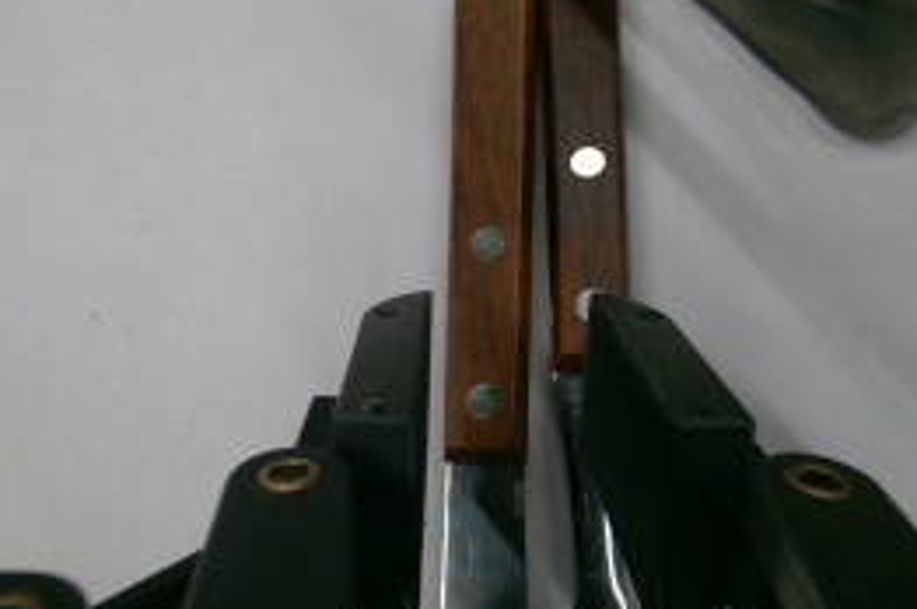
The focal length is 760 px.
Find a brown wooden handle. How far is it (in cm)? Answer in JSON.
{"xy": [488, 358], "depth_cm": 10.9}
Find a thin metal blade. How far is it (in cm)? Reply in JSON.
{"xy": [481, 586], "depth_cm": 9.5}
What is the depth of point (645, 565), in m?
0.075
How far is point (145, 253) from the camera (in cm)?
14.9
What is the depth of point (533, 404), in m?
0.117
